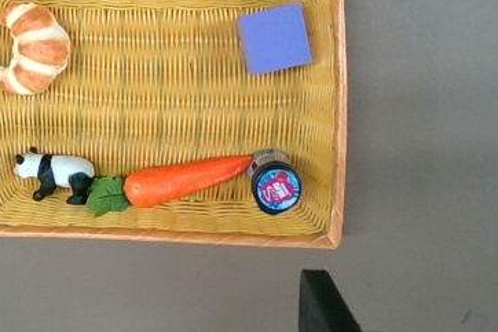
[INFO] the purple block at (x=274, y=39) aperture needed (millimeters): 65
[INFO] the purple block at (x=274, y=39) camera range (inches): 20.8
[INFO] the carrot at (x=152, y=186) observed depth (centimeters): 57.8
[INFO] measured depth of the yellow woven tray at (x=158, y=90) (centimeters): 60.1
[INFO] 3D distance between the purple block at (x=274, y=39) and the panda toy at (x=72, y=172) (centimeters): 25.8
